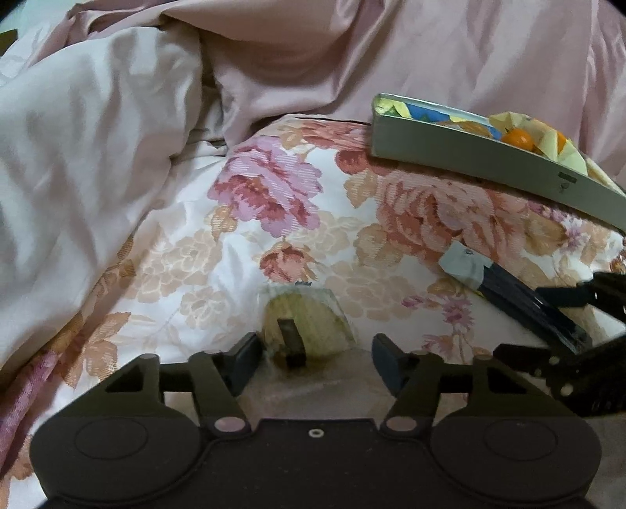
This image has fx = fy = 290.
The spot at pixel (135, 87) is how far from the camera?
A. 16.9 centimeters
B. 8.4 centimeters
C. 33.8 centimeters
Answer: A
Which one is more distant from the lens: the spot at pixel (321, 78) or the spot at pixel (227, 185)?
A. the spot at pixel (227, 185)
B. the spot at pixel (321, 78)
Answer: B
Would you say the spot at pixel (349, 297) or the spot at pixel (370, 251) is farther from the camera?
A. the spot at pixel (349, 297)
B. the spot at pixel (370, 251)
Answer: B
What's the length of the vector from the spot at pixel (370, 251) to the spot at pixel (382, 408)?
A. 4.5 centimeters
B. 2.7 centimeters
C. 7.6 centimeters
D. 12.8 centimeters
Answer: D
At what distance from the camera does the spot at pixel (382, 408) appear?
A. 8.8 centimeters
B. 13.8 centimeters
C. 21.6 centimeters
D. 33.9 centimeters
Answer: B
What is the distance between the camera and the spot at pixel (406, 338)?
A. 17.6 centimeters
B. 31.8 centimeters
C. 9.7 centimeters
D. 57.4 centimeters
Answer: A
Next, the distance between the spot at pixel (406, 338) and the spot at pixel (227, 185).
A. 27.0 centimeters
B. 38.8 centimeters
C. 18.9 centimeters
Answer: C
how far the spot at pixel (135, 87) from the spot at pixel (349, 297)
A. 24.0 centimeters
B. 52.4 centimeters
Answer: A
